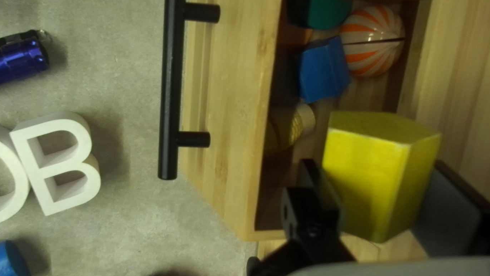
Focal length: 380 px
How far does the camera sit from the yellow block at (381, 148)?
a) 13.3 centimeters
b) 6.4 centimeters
a
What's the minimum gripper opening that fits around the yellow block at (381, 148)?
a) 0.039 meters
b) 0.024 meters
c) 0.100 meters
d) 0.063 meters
a
